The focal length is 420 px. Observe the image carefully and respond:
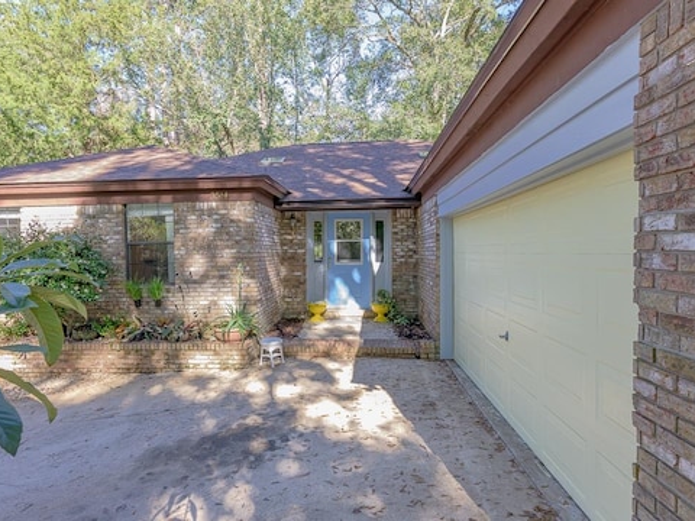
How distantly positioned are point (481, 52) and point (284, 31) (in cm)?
919

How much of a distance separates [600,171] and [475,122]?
5.90 ft

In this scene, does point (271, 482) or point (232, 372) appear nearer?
point (271, 482)

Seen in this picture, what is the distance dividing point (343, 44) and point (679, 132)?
22496 mm

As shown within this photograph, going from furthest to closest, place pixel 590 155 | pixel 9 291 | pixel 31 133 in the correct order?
pixel 31 133, pixel 590 155, pixel 9 291

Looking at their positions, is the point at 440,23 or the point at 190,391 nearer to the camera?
the point at 190,391

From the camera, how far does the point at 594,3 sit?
2.27 m

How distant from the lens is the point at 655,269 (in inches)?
69.5

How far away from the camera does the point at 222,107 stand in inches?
775

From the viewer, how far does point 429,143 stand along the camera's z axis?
1304 cm

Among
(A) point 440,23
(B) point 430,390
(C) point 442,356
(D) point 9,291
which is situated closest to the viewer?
(D) point 9,291

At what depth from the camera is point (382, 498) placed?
10.4ft

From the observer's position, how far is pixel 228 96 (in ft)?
65.6

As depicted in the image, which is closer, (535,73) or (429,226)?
(535,73)

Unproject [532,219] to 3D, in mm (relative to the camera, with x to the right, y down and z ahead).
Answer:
(1620, -364, 3830)

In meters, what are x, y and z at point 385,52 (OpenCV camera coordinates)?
(1.85, -10.38, 21.08)

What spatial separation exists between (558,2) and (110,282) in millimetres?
7517

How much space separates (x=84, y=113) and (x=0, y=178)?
11.3m

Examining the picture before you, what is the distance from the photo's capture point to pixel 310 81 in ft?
71.9

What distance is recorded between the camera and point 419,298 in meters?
9.27

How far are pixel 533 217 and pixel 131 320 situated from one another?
6.56 m

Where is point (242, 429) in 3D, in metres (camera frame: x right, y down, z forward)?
(-1.14, 1.82, 4.42)

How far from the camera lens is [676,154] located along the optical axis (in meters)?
1.64
